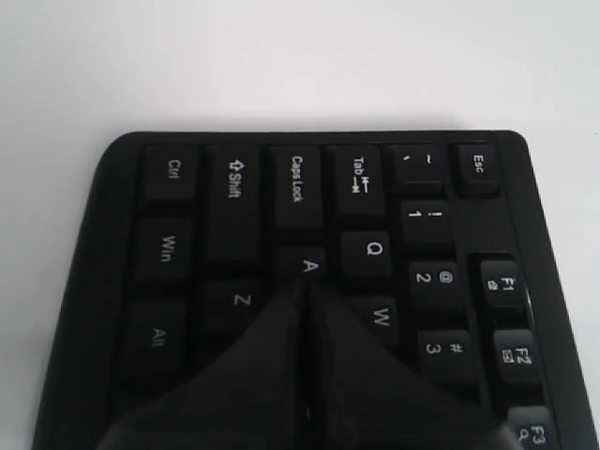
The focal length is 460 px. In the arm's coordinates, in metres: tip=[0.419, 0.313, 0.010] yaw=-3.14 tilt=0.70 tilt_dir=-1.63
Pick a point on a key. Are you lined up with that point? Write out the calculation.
Key: pixel (446, 363)
Going straight down, the gripper lands at: (299, 340)
Offset right in the image ≈ 0.037 m
Offset up in the image ≈ -0.006 m
Image right, in the arm's axes = (cos(yaw), sin(yaw)) = (cos(-3.14), sin(-3.14)) = (-1.000, -0.002)
Image up, in the arm's axes = (-sin(yaw), cos(yaw)) = (0.002, -1.000)
Move = offset right × image right + offset up × image up = 0.037 × (-1.000, -0.002) + (-0.006) × (0.002, -1.000) = (-0.037, 0.006) m
Goal = tip + move = (0.419, 0.313) + (-0.037, 0.006) = (0.382, 0.319) m
Distance to move = √((-0.037)² + 0.006²) = 0.037 m
Lined up (within 0.02 m)? 0.037 ≥ 0.02, so no
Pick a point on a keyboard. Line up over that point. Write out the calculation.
Keyboard: pixel (424, 224)
Going straight down, the gripper lands at: (299, 340)
Offset right in the image ≈ 0.035 m
Offset up in the image ≈ 0.033 m
Image right, in the arm's axes = (cos(yaw), sin(yaw)) = (cos(-3.14), sin(-3.14)) = (-1.000, -0.002)
Image up, in the arm's axes = (-sin(yaw), cos(yaw)) = (0.002, -1.000)
Move = offset right × image right + offset up × image up = 0.035 × (-1.000, -0.002) + 0.033 × (0.002, -1.000) = (-0.035, -0.033) m
Goal = tip + move = (0.419, 0.313) + (-0.035, -0.033) = (0.384, 0.280) m
Distance to move = √((-0.035)² + (-0.033)²) = 0.048 m
Lined up already (within 0.02 m)? 0.048 ≥ 0.02, so no
